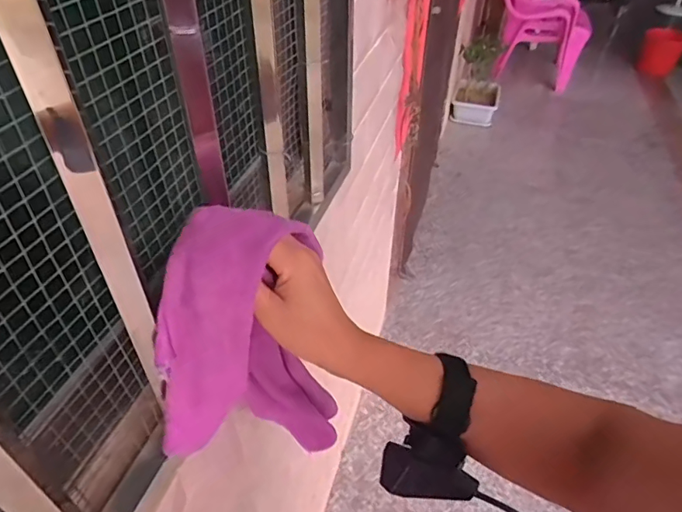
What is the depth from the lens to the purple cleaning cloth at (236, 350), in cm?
42.6
